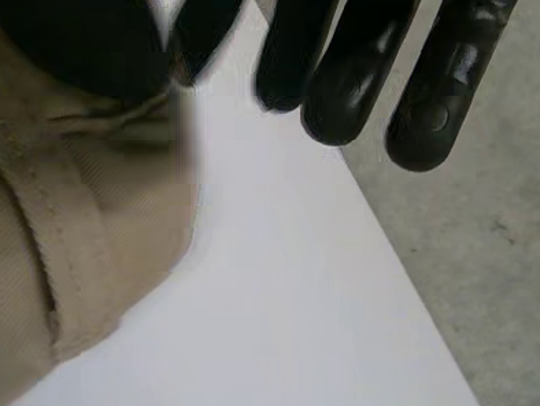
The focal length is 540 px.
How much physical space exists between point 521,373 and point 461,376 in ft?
0.199

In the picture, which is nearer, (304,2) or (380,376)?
(304,2)

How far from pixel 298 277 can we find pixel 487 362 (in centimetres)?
35.8

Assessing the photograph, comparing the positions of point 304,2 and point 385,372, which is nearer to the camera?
point 304,2

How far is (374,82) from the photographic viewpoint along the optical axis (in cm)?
12.5

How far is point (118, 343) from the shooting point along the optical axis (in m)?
0.188

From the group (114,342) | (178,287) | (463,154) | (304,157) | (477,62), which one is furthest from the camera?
(463,154)

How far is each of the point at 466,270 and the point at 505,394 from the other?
0.462 ft

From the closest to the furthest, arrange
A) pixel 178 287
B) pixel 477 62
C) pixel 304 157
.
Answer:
pixel 477 62 < pixel 178 287 < pixel 304 157

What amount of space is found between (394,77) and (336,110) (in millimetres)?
456

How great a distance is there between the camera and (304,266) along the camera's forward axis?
0.356m

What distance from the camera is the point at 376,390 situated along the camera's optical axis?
0.369 meters

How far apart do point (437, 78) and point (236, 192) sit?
215 mm

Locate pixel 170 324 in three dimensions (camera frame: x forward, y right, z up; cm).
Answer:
(21.5, -3.9, -4.7)

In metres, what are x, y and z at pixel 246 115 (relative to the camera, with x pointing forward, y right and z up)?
(0.392, -0.018, 0.064)

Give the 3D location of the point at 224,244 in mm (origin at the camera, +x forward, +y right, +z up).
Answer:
(279, -24, -21)

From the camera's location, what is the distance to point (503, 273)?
0.569 metres

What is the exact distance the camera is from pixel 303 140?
0.491 m

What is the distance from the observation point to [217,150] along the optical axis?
324 millimetres

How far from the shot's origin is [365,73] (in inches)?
4.83

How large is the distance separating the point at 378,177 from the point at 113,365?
444mm

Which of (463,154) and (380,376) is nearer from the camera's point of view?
(380,376)

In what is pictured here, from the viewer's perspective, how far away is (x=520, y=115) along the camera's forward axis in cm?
52.6
